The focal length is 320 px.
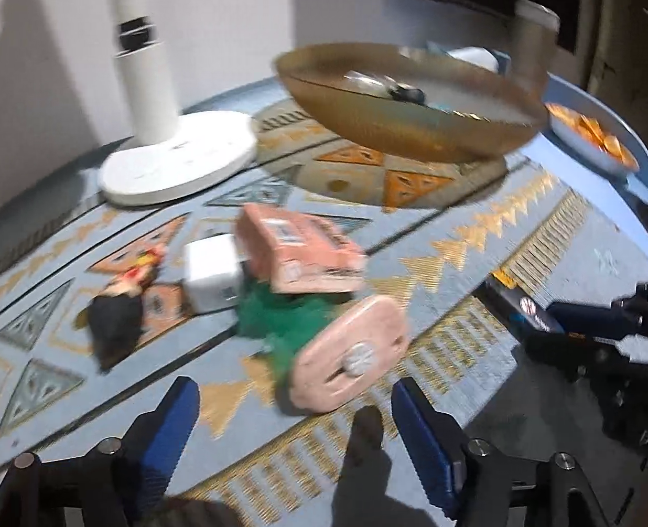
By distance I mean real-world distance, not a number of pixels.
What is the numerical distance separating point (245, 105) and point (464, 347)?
0.350 metres

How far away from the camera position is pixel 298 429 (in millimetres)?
122

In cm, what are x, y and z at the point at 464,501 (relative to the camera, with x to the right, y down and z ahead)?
(3.4, 5.3, 5.4)

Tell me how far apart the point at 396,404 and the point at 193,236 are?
0.531 ft

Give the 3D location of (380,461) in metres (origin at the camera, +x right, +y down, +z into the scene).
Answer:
(0.025, 0.080, 0.112)

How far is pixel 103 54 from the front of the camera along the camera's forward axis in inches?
8.89

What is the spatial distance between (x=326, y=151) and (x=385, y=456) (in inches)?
9.49

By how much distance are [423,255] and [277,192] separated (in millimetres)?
113

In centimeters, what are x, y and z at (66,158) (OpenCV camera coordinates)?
(-28.6, -13.1, 26.7)

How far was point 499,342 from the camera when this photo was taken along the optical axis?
150 millimetres

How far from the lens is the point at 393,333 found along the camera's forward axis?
0.133 m

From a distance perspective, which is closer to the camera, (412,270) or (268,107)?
(412,270)

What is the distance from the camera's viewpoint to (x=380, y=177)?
0.811 feet

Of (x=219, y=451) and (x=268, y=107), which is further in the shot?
(x=268, y=107)

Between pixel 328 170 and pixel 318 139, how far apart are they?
0.057 meters

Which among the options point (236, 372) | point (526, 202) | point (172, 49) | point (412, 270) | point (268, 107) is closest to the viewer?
point (236, 372)

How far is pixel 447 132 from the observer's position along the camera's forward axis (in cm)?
18.9

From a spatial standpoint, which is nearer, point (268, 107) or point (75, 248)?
point (75, 248)

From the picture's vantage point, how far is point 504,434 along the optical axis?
0.384ft

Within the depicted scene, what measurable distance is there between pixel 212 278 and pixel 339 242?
0.065m

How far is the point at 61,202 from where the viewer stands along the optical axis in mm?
242

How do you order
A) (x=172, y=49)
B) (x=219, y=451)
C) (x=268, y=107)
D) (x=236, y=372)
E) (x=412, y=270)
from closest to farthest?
1. (x=219, y=451)
2. (x=236, y=372)
3. (x=412, y=270)
4. (x=172, y=49)
5. (x=268, y=107)

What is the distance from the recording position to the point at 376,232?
0.667 feet
